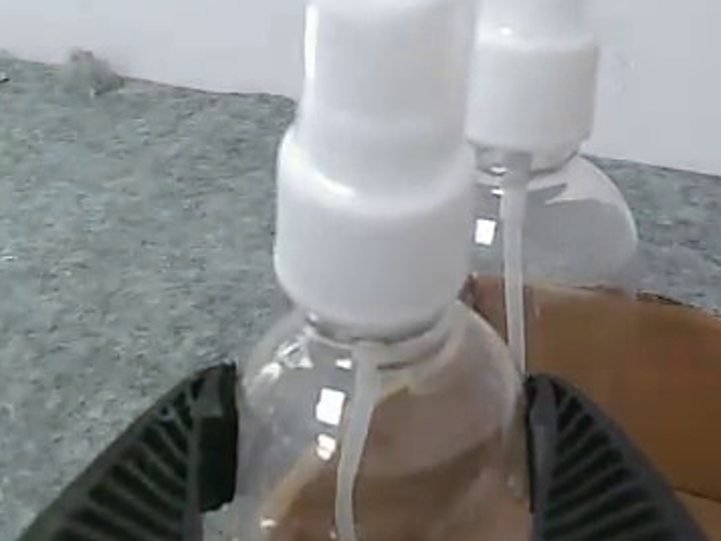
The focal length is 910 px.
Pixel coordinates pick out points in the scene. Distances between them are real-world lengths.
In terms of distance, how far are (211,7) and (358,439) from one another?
0.349m

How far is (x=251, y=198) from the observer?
1.160ft

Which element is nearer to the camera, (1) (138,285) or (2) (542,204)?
(2) (542,204)

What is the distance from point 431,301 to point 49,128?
1.194 feet

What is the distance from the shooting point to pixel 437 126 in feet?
0.290

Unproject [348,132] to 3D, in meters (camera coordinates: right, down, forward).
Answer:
(-0.001, -0.013, 0.088)

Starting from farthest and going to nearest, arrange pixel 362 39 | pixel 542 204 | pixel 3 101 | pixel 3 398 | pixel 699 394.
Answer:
pixel 3 101
pixel 3 398
pixel 699 394
pixel 542 204
pixel 362 39

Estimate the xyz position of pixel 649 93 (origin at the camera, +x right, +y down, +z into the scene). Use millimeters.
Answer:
(110, -67, 338)

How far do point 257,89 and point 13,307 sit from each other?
6.79 inches

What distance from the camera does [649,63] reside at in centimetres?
33.2

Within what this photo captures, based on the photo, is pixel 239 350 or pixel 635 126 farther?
pixel 635 126

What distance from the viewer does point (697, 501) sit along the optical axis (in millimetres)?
213

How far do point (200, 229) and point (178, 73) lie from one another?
0.142 metres

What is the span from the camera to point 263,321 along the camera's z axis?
28.8cm

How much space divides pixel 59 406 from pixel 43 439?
1.2 centimetres

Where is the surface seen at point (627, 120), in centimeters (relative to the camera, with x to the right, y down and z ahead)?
(10.4, -5.9, 34.8)

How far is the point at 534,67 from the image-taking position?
13.0 cm

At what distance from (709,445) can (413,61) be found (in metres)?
0.154

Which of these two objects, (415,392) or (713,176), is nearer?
(415,392)

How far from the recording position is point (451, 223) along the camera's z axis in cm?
9.4

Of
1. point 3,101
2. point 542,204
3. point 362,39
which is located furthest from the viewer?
point 3,101

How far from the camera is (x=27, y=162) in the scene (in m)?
0.395

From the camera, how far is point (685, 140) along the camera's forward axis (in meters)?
0.341
